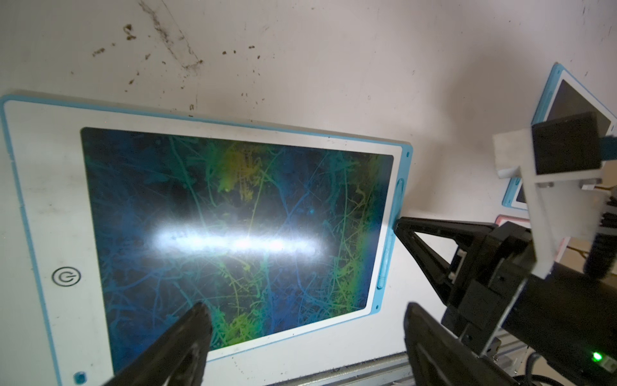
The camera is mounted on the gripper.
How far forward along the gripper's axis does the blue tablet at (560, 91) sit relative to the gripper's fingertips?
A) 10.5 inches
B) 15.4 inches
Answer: A) 10.5 inches
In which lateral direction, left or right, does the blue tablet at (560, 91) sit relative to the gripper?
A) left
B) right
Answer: B) right
